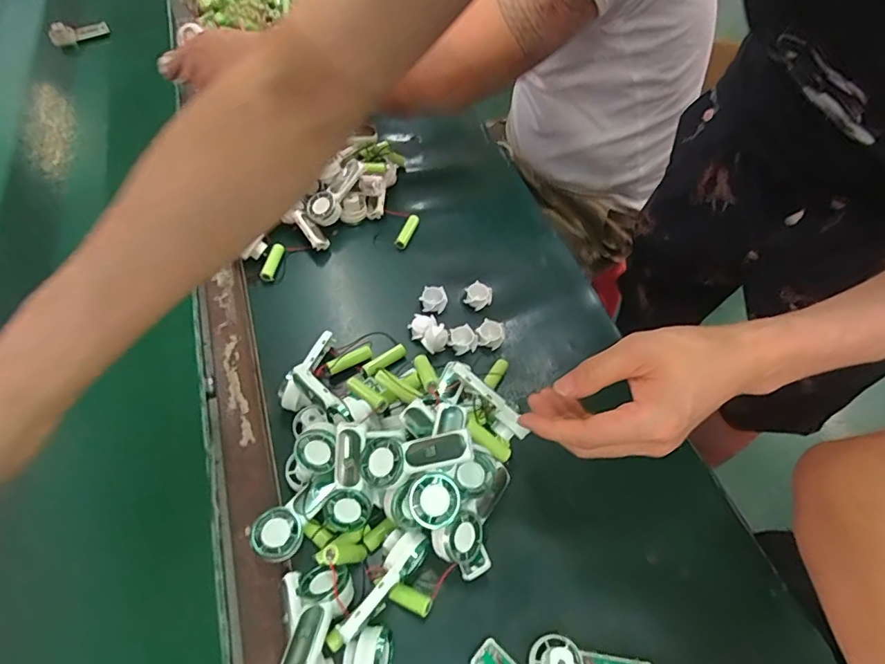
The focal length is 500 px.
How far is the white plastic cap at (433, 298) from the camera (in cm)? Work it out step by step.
Endpoints: (418, 299), (448, 299)
Actual size ≈ 3.4 cm
Size in pixels = 448 - 418 = 30 px
Depth = focal length · actual size / size in pixels = 500 · 3.4 / 30 = 56.7 cm
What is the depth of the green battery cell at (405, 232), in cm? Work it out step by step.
Endpoints: (416, 215), (398, 249)
Actual size ≈ 5.1 cm
Size in pixels = √((416 - 398)² + (249 - 215)²) = 38 px
Depth = focal length · actual size / size in pixels = 500 · 5.1 / 38 = 67.1 cm
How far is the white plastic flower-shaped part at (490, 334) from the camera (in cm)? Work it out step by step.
Endpoints: (490, 319), (490, 350)
Actual size ≈ 3.4 cm
Size in pixels = 350 - 319 = 31 px
Depth = focal length · actual size / size in pixels = 500 · 3.4 / 31 = 54.8 cm
